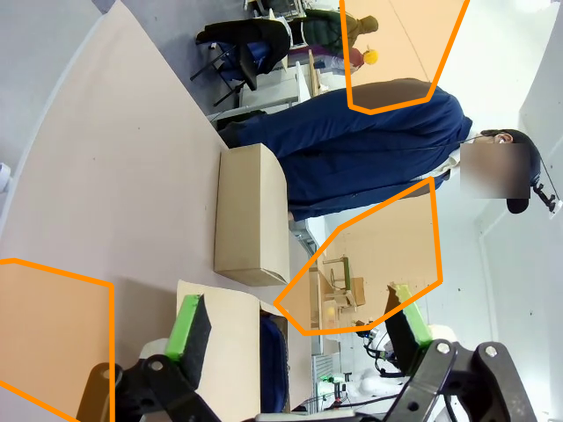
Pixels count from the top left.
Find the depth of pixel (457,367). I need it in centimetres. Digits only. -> 8
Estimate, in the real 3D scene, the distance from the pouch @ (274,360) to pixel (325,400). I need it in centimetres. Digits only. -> 176
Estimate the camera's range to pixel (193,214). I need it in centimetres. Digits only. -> 49
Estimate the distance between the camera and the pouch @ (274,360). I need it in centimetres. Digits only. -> 55
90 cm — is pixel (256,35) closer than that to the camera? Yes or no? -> no
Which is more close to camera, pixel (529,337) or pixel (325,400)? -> pixel (325,400)
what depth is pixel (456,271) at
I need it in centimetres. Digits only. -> 361
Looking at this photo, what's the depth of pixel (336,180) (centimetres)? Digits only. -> 84
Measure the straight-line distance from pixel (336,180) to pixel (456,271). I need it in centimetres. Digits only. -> 356
